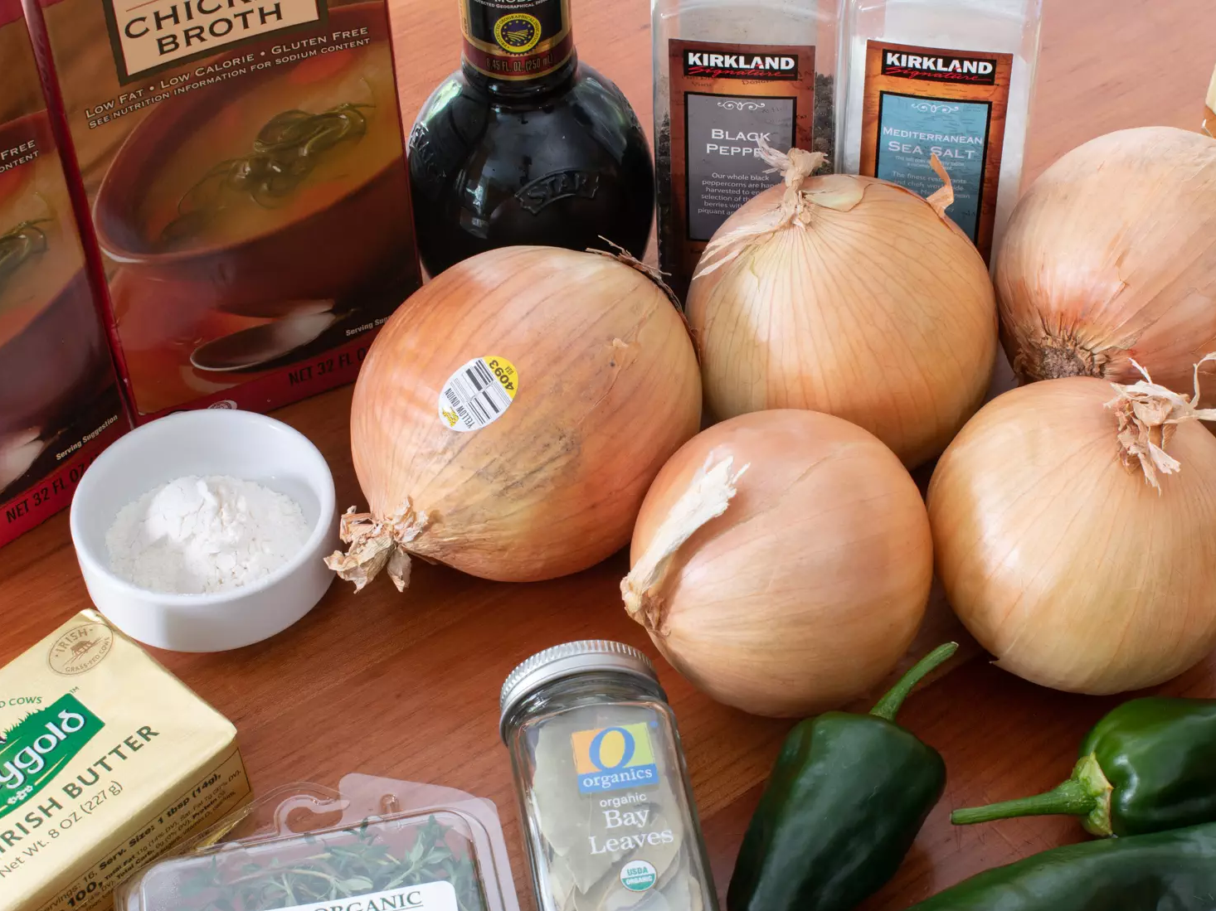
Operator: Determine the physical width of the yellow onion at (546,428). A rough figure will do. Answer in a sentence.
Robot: The physical width of the yellow onion at (546,428) comes out to 0.09 m.
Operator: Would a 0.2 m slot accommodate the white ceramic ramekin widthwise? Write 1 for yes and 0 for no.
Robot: 1
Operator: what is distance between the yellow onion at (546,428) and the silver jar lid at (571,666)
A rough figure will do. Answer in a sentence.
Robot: The actual distance between the yellow onion at (546,428) and the silver jar lid at (571,666) is close to 0.07 m.
